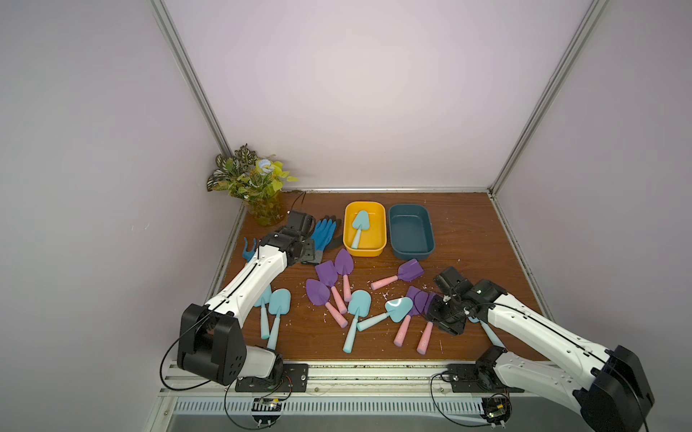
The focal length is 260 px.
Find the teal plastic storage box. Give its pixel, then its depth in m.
(410, 226), 1.089 m
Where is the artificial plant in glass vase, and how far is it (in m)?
(256, 179), 0.996 m
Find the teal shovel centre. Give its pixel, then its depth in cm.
(359, 303), 88.4 cm
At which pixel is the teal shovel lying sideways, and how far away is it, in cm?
(396, 309), 86.8 cm
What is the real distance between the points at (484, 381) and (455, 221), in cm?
60.9
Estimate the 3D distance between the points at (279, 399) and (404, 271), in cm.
54.7
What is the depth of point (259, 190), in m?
0.980
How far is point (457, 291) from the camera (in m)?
0.624
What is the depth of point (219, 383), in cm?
42.1
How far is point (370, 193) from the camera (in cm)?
124.3
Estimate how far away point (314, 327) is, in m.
0.850
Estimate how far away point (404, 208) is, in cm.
107.7
